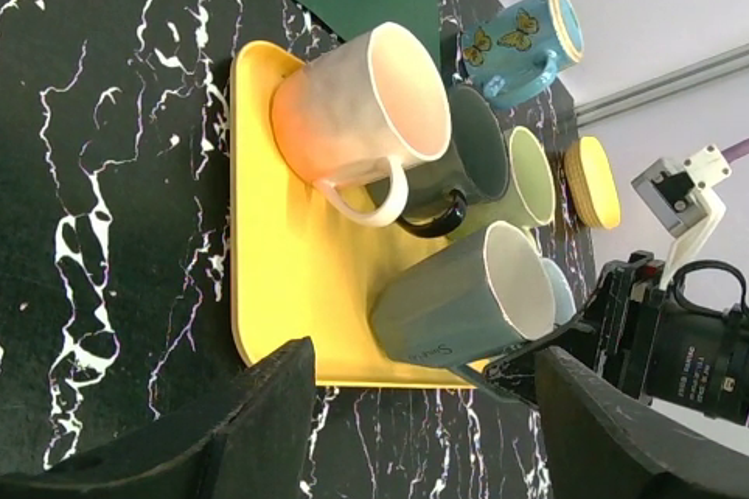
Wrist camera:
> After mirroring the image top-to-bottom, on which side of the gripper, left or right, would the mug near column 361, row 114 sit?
left
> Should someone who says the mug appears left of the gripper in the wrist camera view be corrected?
no
